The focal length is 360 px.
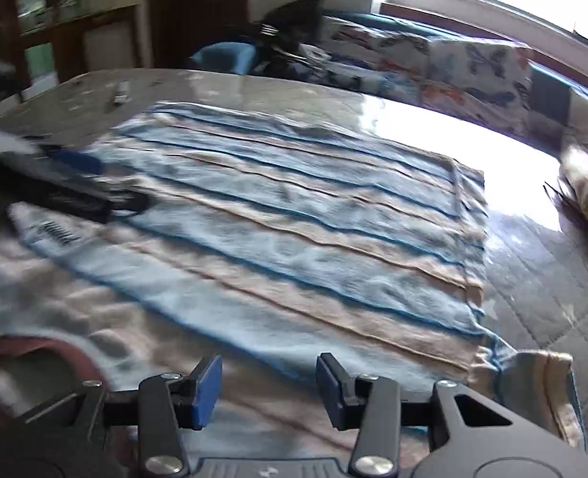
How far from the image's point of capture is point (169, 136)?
388 mm

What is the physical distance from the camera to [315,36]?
1733 mm

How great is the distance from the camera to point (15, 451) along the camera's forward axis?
43 millimetres

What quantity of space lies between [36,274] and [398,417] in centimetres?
25.3

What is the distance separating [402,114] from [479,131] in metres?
0.128

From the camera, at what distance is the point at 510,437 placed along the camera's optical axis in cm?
5.6

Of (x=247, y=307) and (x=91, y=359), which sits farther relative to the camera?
(x=247, y=307)

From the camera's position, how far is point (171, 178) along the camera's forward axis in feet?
1.044

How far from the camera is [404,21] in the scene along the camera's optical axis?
1664mm

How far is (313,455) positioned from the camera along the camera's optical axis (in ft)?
0.464

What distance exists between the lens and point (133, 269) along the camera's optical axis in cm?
22.3

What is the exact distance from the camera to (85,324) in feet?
0.596

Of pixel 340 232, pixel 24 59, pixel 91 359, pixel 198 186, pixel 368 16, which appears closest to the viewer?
pixel 91 359

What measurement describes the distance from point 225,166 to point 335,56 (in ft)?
5.428

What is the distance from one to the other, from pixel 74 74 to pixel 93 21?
0.761 m

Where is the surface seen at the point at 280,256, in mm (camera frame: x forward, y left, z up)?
(244, 9, -12)

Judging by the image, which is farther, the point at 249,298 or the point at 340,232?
the point at 340,232

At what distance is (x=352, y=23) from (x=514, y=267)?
72.52 inches

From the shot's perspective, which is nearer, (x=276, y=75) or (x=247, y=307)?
(x=247, y=307)

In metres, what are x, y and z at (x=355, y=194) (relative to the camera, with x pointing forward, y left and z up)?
(0.308, -0.054, 0.039)

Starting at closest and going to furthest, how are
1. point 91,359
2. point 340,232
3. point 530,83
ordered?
point 91,359
point 340,232
point 530,83

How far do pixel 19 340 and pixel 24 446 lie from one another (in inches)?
6.47

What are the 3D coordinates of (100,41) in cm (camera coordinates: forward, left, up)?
(238.1, 158.6, 174.1)
